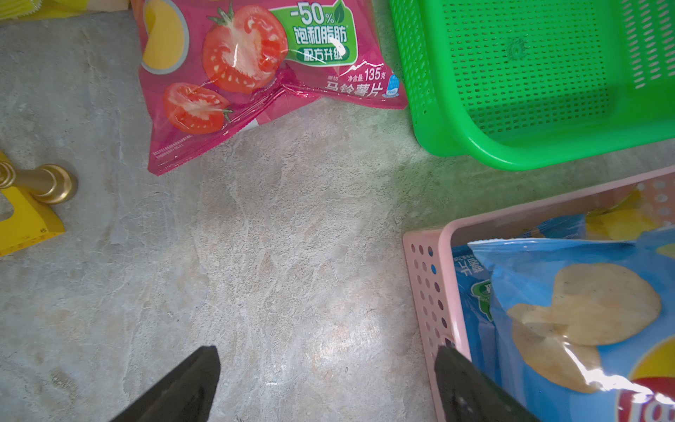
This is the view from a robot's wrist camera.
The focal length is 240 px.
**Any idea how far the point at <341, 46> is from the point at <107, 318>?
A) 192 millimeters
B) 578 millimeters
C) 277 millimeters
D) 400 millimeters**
C

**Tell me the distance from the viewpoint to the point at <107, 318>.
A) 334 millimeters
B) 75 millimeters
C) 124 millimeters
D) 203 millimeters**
D

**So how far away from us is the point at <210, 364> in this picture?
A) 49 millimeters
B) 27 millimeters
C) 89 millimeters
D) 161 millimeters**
C

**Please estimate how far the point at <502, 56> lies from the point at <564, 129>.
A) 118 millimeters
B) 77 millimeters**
A

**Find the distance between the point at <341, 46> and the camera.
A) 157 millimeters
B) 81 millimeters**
A

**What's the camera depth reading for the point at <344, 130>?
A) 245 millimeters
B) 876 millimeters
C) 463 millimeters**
A

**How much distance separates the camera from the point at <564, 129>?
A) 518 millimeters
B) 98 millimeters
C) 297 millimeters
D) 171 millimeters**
C

